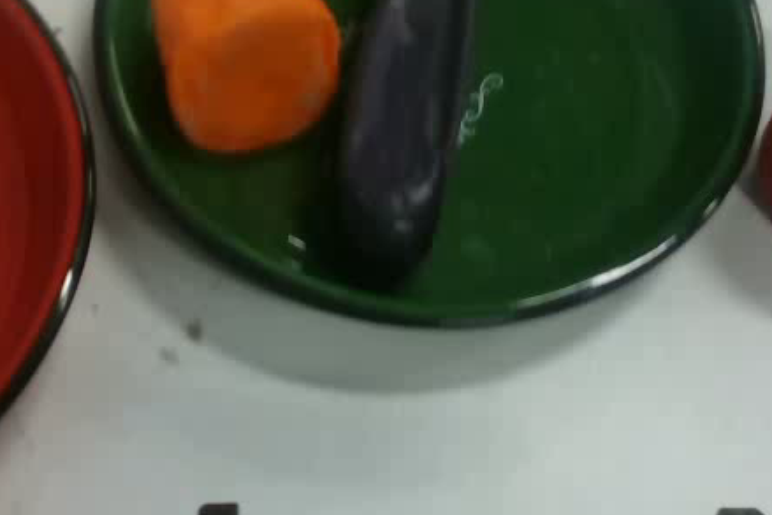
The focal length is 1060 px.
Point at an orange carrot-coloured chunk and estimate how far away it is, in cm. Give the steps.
Pixel: (247, 30)
Edge pixels: (160, 54), (334, 20)
Apparent size = sqrt((334 - 160)^2 + (54 - 20)^2) = 177 px
Real size: about 5.5 cm
Depth = focal length * real size / apparent size = 1060 * 5.5 / 177 = 32.9 cm
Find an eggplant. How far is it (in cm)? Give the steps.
Pixel: (410, 72)
Edge pixels: (350, 89), (461, 110)
Apparent size = sqrt((461 - 350)^2 + (110 - 89)^2) = 113 px
Real size: about 3.5 cm
Depth = focal length * real size / apparent size = 1060 * 3.5 / 113 = 32.8 cm
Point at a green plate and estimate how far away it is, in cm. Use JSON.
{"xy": [611, 122], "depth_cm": 37.4}
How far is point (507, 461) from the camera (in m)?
0.330
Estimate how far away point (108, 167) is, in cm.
36.6
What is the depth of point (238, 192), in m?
0.359
